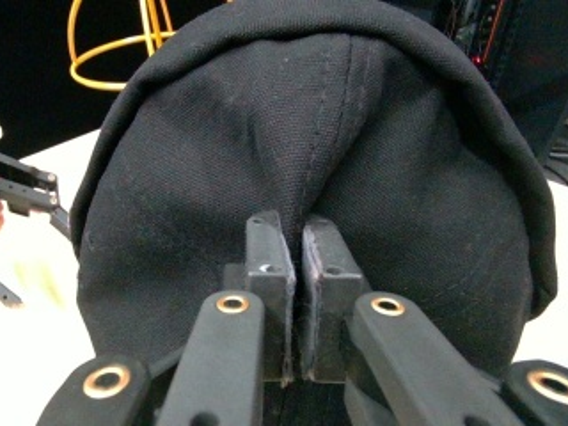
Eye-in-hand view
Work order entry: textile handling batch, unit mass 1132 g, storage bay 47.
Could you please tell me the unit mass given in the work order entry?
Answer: 1132 g
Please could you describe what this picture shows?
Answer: A dark gripper is pinching a black fabric item that looks like a cap, above a white surface, with yellow cable loops in the dark background.
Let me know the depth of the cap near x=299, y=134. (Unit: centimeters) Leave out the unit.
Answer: 9.5
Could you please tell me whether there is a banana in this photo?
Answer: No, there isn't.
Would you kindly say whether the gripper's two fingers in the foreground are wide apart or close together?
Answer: The two fingers are close together, almost shut.
